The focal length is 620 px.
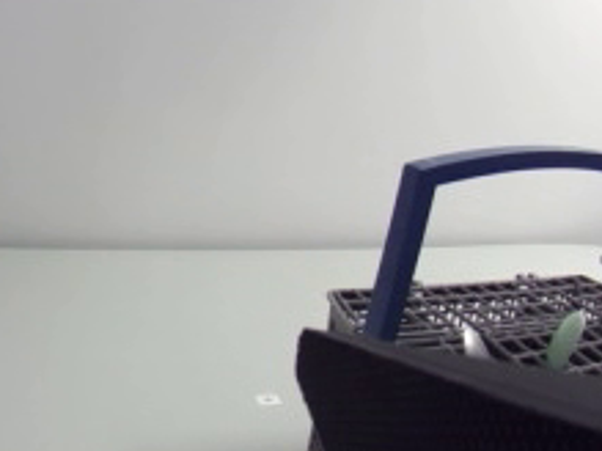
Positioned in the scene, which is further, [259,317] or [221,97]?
[221,97]

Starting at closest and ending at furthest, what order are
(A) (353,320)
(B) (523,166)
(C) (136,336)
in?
(B) (523,166) → (A) (353,320) → (C) (136,336)

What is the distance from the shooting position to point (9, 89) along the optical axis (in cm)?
68.5

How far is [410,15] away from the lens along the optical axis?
839mm

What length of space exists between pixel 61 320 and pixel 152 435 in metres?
0.207

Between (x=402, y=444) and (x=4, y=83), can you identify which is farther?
(x=4, y=83)

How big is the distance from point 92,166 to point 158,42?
0.178 m

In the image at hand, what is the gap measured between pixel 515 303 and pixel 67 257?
54.3cm

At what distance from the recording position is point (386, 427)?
0.285 ft

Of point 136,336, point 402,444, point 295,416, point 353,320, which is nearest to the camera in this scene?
point 402,444

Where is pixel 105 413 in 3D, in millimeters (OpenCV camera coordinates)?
(-133, 136, 415)

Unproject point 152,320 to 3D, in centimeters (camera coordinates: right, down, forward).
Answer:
(-14.0, 9.2, 58.4)

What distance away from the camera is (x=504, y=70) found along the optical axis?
0.917 meters

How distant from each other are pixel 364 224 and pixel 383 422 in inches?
32.14

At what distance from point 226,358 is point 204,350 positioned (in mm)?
24

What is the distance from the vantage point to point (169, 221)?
80.0 cm

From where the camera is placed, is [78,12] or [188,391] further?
[78,12]

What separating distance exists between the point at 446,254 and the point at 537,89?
0.311 m

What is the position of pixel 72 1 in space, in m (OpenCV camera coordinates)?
(-0.266, -0.274, 0.682)

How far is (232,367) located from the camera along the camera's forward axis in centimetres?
51.4

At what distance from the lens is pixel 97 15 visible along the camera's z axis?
2.289 feet

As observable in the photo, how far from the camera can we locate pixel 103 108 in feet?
2.399

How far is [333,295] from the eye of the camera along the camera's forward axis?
0.364 metres
